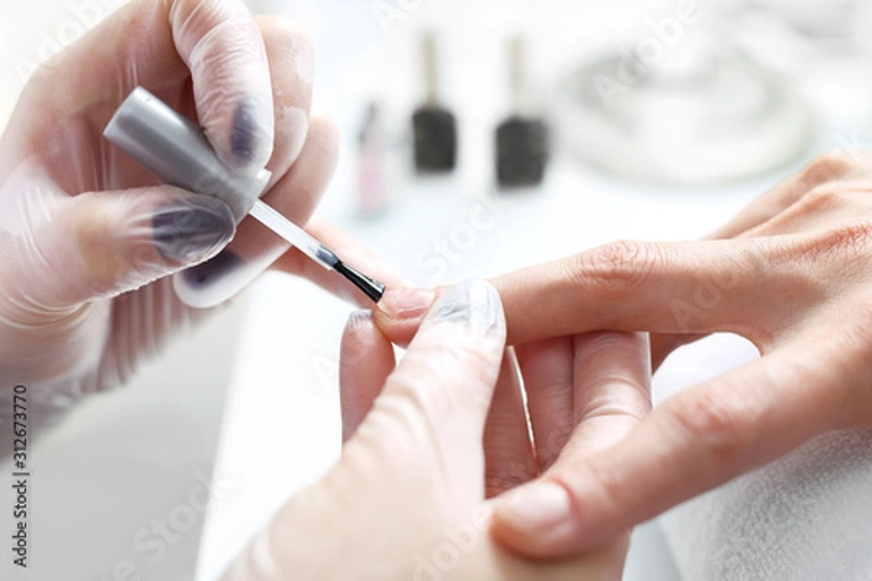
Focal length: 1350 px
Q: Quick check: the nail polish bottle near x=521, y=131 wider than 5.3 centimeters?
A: no
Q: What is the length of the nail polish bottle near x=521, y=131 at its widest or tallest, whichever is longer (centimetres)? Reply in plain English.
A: Maybe 7.3 centimeters.
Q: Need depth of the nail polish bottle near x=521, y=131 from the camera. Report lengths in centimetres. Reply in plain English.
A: I'd estimate 65.3 centimeters.
